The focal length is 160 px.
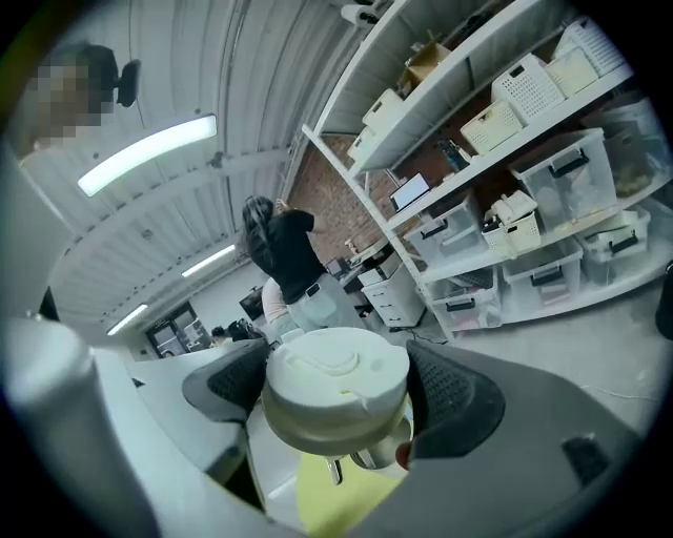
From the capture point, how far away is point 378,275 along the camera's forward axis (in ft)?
4.953

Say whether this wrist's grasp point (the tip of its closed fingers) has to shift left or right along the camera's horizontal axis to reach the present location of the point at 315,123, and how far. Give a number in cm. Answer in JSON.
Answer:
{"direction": "left", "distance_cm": 23.5}

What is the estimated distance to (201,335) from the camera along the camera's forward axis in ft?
12.581

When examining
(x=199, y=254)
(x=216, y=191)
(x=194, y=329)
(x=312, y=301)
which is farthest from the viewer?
(x=194, y=329)

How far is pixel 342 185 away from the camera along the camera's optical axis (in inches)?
72.79

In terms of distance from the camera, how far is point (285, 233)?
0.780m

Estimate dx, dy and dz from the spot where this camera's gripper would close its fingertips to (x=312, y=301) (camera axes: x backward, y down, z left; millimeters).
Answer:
(-686, 128, 109)

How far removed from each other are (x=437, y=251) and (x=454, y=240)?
134 millimetres

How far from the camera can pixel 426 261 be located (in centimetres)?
97.8

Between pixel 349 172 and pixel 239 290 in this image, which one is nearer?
pixel 349 172

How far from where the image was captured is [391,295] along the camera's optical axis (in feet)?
4.759

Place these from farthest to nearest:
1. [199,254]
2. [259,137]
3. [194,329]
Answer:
1. [194,329]
2. [199,254]
3. [259,137]

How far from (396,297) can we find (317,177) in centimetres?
186.6

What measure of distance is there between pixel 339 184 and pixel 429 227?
1425 millimetres

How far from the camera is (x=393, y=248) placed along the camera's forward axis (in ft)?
5.325

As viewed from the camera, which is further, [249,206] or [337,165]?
[337,165]

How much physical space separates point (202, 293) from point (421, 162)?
19.819 ft

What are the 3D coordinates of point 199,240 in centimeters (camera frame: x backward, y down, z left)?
(-262.0, -51.4, 275.2)

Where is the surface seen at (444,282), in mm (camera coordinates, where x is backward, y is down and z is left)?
(-1148, 136, -883)

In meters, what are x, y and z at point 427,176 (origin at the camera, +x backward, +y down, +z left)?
(-1.144, -0.764, -0.782)

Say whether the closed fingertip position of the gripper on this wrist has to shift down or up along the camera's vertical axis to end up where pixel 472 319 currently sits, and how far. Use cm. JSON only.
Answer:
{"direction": "down", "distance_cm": 28.4}

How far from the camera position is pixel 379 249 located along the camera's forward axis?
1.490m

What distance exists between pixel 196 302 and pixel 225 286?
1.095 meters

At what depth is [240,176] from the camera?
2.049m

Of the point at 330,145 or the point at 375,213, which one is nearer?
the point at 375,213

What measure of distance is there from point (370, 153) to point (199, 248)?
149.07 inches

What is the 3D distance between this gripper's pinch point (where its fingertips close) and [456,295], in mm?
969
